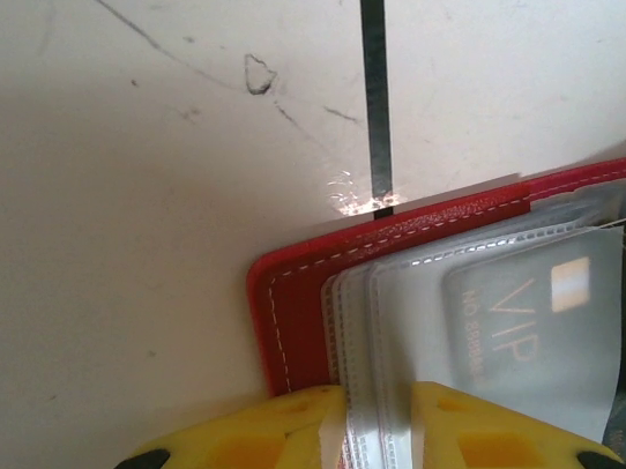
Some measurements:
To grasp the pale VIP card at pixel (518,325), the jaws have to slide right.
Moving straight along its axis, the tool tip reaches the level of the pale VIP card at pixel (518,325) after 0.9 cm.
